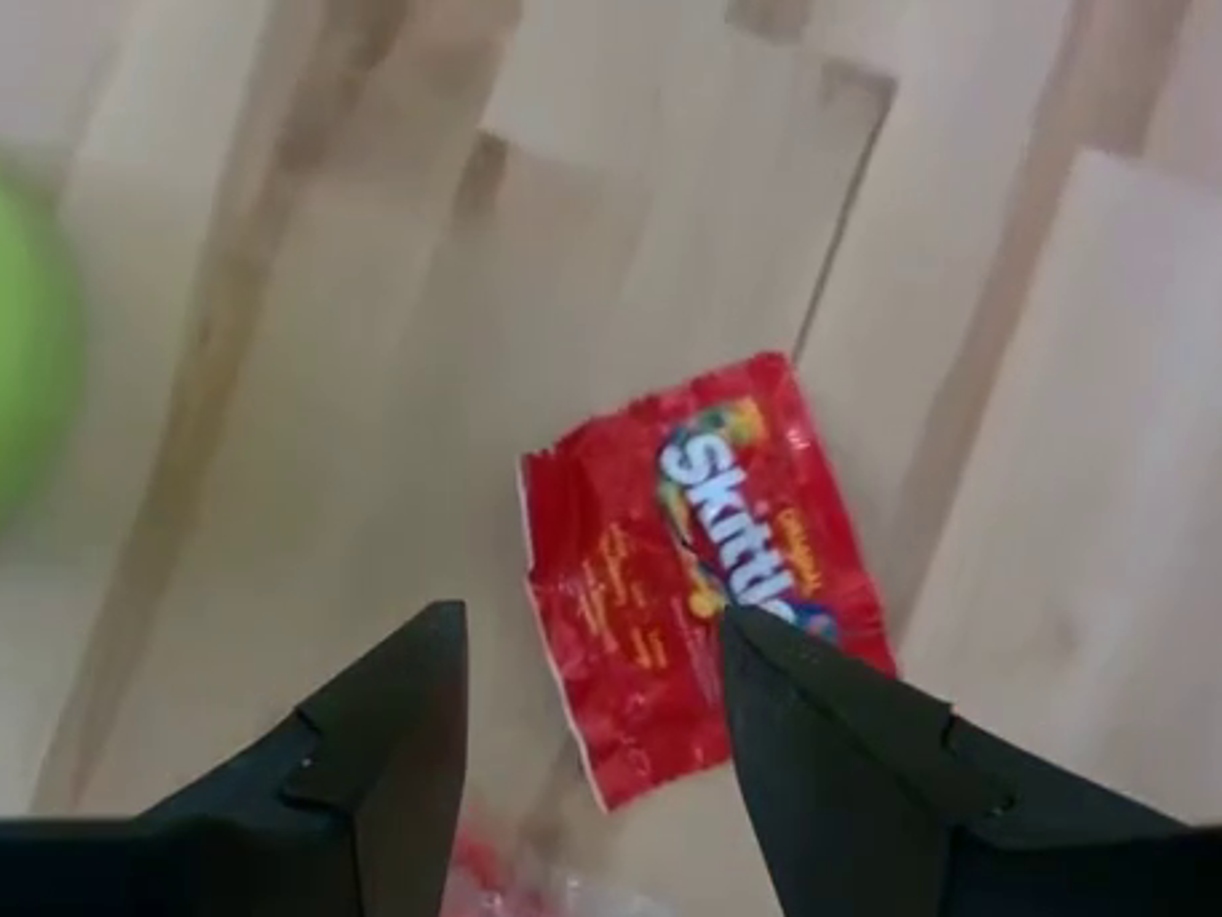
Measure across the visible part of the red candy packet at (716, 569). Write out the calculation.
Actual span ~ 7.1 cm
Edges: (545, 634), (848, 520)
Span in pixels = sqrt((848 - 545)**2 + (634 - 520)**2) = 324 px
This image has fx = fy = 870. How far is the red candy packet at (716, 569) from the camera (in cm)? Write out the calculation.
Depth = focal length * actual span / span in pixels = 870 * 7.1 / 324 = 19.1 cm
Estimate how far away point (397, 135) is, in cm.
20.0
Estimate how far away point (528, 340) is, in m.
0.20
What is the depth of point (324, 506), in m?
0.20
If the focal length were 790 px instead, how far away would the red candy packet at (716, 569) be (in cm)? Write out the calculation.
Depth = focal length * actual span / span in pixels = 790 * 7.1 / 324 = 17.3 cm
